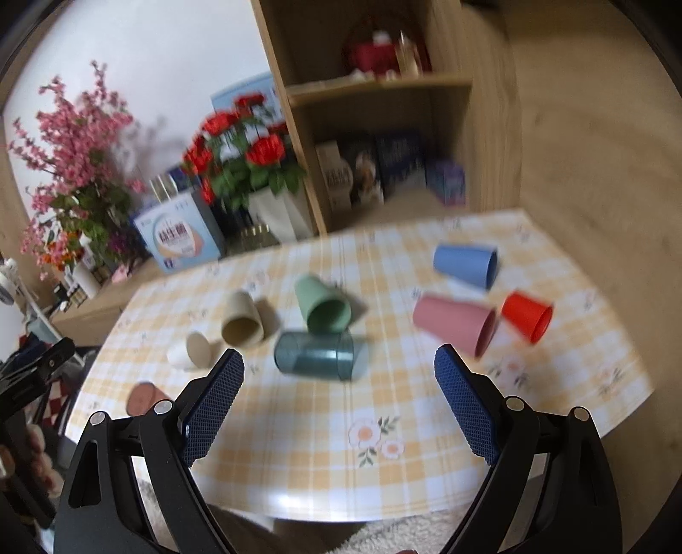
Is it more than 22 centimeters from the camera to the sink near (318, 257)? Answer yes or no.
Not in this picture
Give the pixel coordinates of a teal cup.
(316, 356)
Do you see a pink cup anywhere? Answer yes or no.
Yes
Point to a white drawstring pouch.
No white drawstring pouch in this image
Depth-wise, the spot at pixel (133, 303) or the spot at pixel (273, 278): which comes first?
The spot at pixel (273, 278)
